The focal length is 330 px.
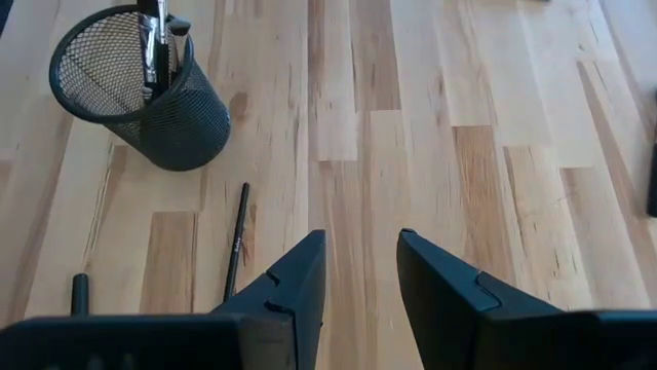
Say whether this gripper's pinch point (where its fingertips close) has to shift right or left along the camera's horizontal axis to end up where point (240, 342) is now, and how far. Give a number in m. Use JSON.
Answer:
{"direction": "left", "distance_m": 0.020}

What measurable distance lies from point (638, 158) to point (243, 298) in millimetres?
371

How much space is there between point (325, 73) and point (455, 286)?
28.9 cm

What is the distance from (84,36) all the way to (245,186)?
0.499ft

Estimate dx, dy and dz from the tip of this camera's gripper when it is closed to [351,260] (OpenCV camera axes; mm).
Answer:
(2, 42, 158)

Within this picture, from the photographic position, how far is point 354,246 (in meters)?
0.271

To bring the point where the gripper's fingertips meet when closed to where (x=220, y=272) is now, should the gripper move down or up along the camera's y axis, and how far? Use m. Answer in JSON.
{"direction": "down", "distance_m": 0.051}

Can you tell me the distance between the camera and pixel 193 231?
275 mm

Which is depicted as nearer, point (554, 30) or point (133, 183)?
point (133, 183)

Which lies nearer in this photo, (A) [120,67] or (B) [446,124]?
(A) [120,67]

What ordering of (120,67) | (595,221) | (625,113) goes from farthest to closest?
(625,113)
(595,221)
(120,67)

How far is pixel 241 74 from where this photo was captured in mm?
324

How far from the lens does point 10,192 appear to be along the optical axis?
0.938 ft

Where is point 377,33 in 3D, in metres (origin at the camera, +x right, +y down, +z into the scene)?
(0.042, -0.155, 0.339)

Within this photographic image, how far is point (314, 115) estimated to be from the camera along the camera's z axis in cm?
30.9

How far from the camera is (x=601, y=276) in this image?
0.859 ft

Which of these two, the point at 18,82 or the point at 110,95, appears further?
the point at 18,82

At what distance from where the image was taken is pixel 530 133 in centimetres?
30.2

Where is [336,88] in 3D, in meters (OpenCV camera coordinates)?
(0.000, -0.092, 0.318)

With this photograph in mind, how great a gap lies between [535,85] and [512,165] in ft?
0.297

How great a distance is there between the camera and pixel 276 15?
34.7cm

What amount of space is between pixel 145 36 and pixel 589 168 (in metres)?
0.371

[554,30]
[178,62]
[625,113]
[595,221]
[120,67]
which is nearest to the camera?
[178,62]

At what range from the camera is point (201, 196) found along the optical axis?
0.285 meters

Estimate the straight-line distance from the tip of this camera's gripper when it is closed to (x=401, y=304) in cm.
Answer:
16.9

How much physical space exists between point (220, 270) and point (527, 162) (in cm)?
27.7

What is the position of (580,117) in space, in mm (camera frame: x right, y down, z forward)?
(228, -63, 307)
